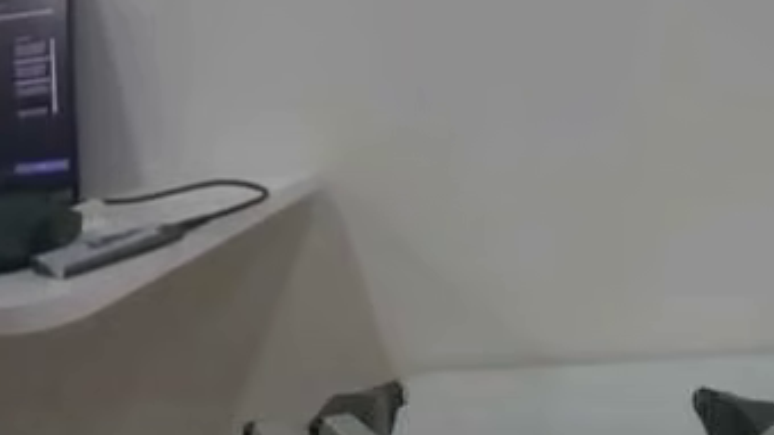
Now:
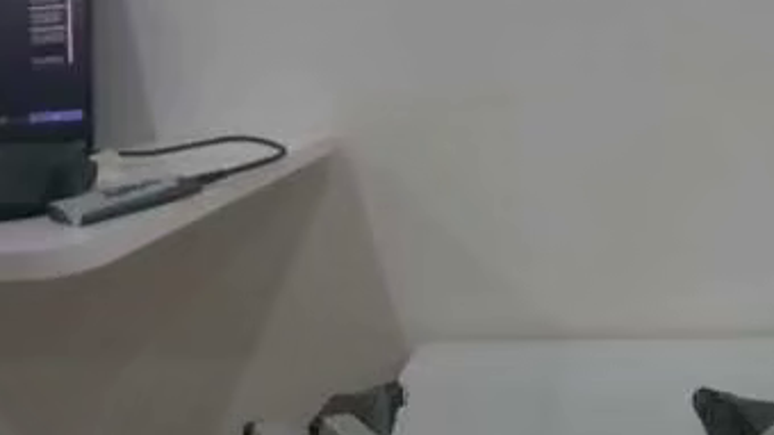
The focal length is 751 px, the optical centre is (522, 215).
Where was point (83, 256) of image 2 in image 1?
[67, 308]
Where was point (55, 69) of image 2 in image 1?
[40, 120]
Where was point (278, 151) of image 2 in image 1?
[261, 193]
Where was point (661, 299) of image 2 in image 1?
[646, 322]
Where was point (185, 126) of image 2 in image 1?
[170, 170]
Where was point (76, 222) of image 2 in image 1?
[59, 274]
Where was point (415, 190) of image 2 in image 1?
[399, 224]
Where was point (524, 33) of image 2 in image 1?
[499, 66]
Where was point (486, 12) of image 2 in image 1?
[461, 47]
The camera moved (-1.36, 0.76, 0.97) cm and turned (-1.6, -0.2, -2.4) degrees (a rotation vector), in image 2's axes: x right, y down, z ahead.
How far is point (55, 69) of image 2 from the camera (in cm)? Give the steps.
Match in image 1: (40, 120)
Lens distortion: small
Corrected for the turn = (40, 120) rotated by (1.6, 0.2, 2.4) degrees = (46, 79)
Parallax in y = 79 - 69 = 10 px
Pixels from centre = 79 - 215 = -136 px
Depth = (focal length × move down - pixels from centre × move ahead) / parallax = (751 × 0.76 - (-136) × 0.97) / 10 = (570.76 - (-131.92)) / 10 = 702.68 / 10 = 70.3 cm
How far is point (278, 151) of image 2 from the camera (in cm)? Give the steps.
Match in image 1: (261, 193)
Lens distortion: small
Corrected for the turn = (261, 193) rotated by (1.6, 0.2, 2.4) degrees = (265, 161)
Parallax in x = 265 - 278 = -13 px
Pixels from centre = 265 - 522 = -257 px
Depth = (focal length × move right - pixels from centre × move ahead) / parallax = (751 × (-1.36) - (-257) × 0.97) / (-13) = (-1021.36 - (-249.29)) / (-13) = -772.07 / (-13) = 59.4 cm
